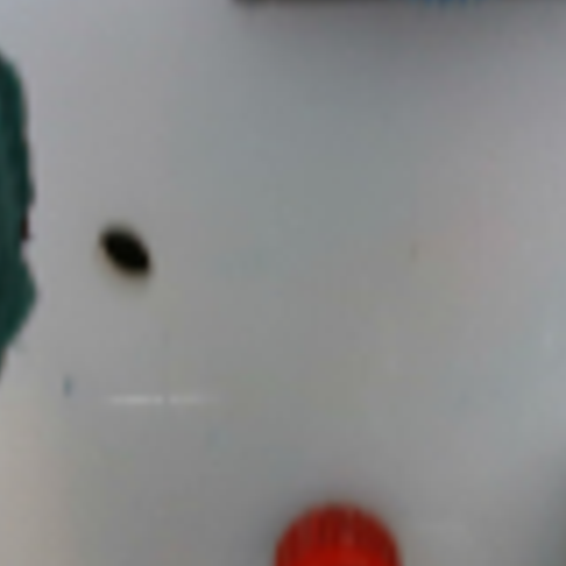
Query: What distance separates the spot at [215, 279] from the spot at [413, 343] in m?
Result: Roughly 0.108 m.
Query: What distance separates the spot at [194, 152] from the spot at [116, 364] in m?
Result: Roughly 0.121 m.
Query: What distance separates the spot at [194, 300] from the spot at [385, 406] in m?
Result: Roughly 0.118 m.
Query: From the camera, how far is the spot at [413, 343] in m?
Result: Roughly 0.277 m.
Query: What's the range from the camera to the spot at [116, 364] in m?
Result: Roughly 0.280 m.
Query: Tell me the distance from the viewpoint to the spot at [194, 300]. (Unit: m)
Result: Roughly 0.270 m.
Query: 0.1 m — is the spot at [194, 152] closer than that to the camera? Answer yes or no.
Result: No.
